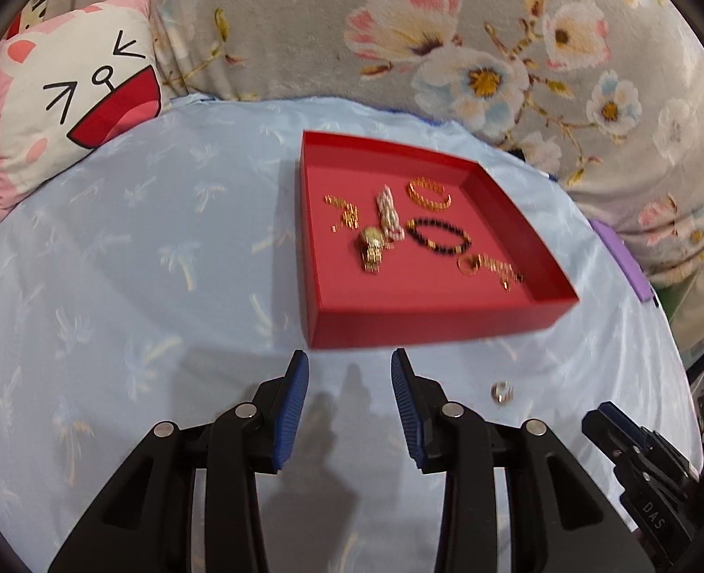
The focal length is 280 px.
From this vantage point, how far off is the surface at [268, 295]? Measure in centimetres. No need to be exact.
20 centimetres.
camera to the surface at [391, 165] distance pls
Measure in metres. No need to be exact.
That's 0.33 metres.
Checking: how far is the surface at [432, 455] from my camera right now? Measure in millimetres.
It's about 64 millimetres away.
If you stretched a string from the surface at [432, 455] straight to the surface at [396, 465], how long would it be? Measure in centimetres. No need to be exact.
About 10 centimetres, straight-line.
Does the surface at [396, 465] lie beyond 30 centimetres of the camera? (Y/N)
N.
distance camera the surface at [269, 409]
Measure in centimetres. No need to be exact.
Maybe 8 centimetres.
